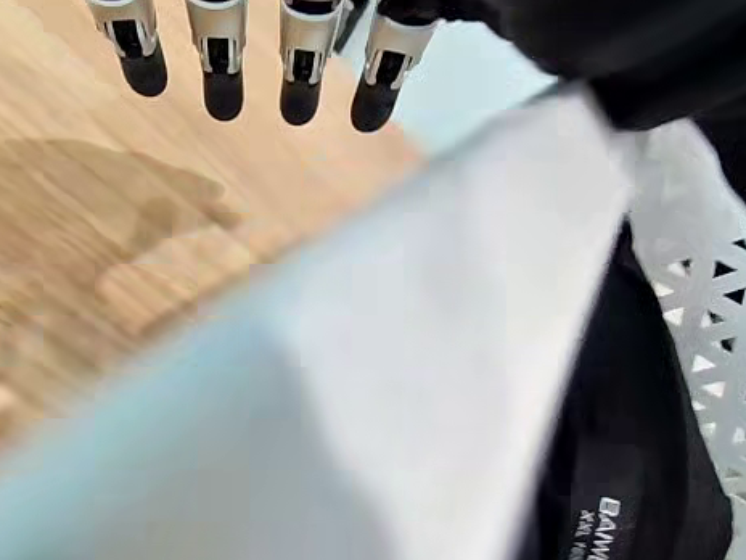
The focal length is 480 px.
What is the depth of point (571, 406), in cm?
9.5
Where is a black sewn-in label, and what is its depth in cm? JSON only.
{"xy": [610, 470], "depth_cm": 8.7}
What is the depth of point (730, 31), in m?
0.07
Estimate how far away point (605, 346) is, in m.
0.10
